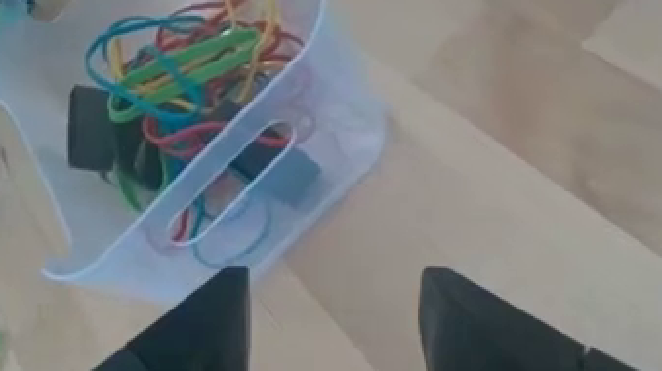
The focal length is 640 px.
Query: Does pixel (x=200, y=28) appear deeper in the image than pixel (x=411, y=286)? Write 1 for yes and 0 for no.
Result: 1
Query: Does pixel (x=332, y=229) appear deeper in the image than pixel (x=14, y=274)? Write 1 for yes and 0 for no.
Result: 0
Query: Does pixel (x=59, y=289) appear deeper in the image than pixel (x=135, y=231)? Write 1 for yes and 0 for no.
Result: 1
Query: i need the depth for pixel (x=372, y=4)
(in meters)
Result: Around 0.31 meters.
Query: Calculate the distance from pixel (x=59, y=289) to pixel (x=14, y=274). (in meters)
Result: Around 0.04 meters.
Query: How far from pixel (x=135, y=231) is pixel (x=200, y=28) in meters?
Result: Around 0.17 meters.
